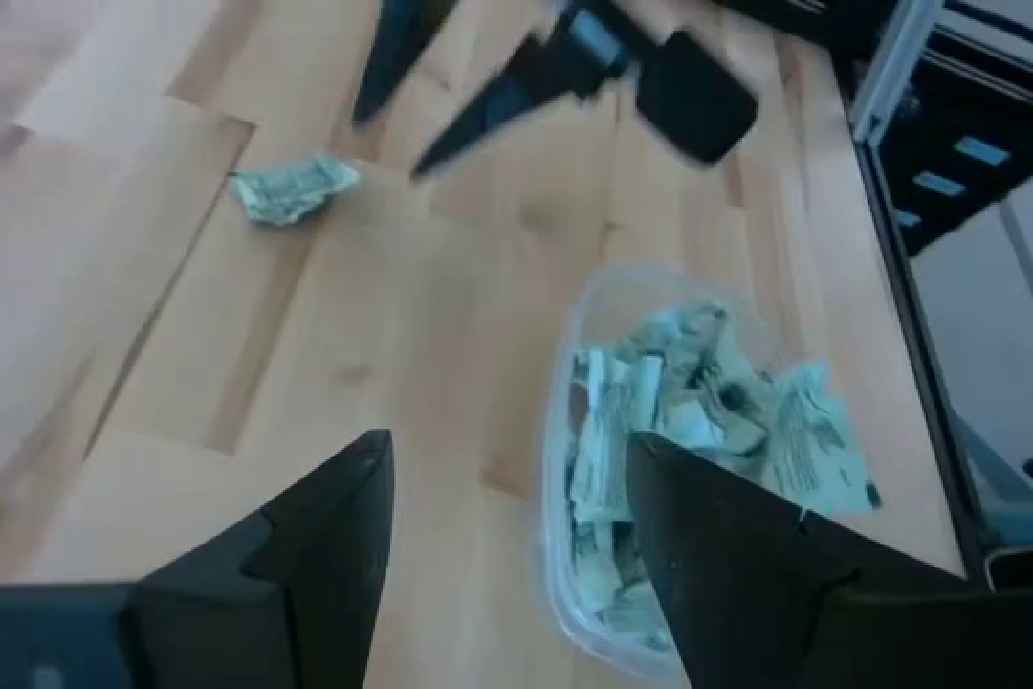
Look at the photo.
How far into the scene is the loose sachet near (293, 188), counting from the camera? About 0.271 metres from the camera.
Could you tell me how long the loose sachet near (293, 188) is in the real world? Best guess, 0.052 metres.
